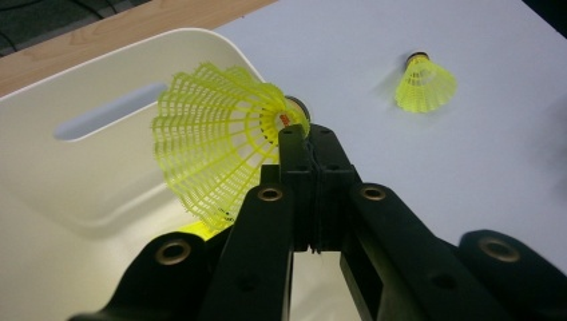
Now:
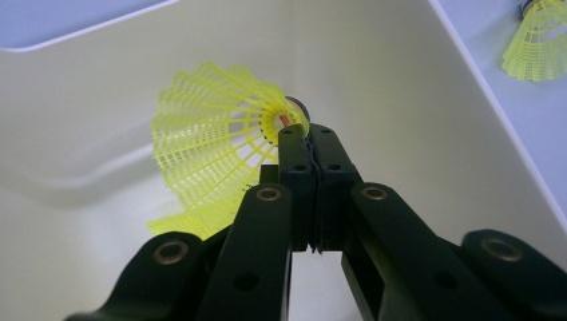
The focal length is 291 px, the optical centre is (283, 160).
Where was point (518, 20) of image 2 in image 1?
[403, 71]
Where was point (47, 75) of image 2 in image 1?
[87, 151]
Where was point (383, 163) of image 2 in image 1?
hidden
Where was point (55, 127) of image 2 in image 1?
[88, 184]
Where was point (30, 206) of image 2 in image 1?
[71, 240]
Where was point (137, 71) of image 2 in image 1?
[139, 142]
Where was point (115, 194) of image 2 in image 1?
[128, 227]
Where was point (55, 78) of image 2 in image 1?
[91, 152]
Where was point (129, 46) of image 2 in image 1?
[134, 128]
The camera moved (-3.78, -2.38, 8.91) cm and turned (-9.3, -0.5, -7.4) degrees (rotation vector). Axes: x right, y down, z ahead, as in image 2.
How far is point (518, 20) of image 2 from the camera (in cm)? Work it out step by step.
Same point in image 1: (403, 71)
Lens distortion: small
With the camera's turn undone = (403, 71) rotated by (9.3, 0.5, 7.4) degrees = (428, 34)
Shift in x = 428 - 518 = -90 px
Pixels from centre = 428 - 283 = 145 px
Depth = (focal length · move right - pixels from centre · move ahead) / shift = (291 · (-3.78) - 145 · 8.91) / (-90) = (-1099.98 - 1291.95) / (-90) = -2391.93 / (-90) = 26.6 cm
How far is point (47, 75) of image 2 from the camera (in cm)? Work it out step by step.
Same point in image 1: (87, 151)
Lens distortion: small
With the camera's turn undone = (87, 151) rotated by (9.3, 0.5, 7.4) degrees = (92, 78)
Shift in x = 92 - 47 = 45 px
Pixels from centre = 92 - 283 = -191 px
Depth = (focal length · move right - pixels from centre · move ahead) / shift = (291 · (-3.78) - (-191) · 8.91) / 45 = (-1099.98 - (-1701.81)) / 45 = 601.83 / 45 = 13.4 cm
